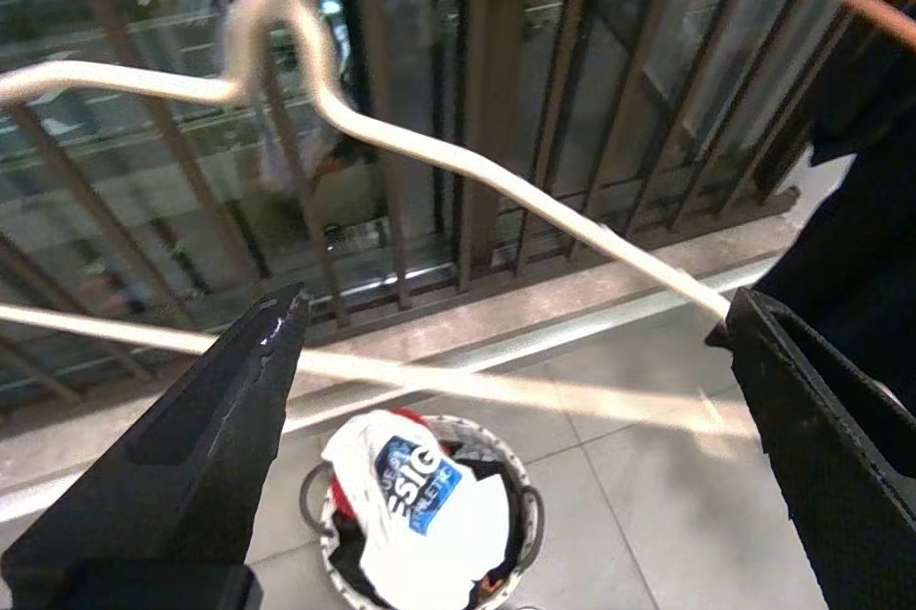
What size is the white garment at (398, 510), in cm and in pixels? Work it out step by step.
True span ≈ 32.9 cm
Opposite edges: (332, 467), (489, 569)
Apparent span = sqrt((489 - 332)^2 + (569 - 467)^2) = 187 px
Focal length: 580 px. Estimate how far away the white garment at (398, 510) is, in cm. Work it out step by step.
Distance from the camera = focal length * true span / apparent span = 580 * 32.9 / 187 = 102.0 cm
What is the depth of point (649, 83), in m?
0.92
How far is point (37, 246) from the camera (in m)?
0.78
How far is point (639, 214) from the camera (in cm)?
122.9
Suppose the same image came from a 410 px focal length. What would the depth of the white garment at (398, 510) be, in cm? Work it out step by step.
Distance from the camera = focal length * true span / apparent span = 410 * 32.9 / 187 = 72.1 cm
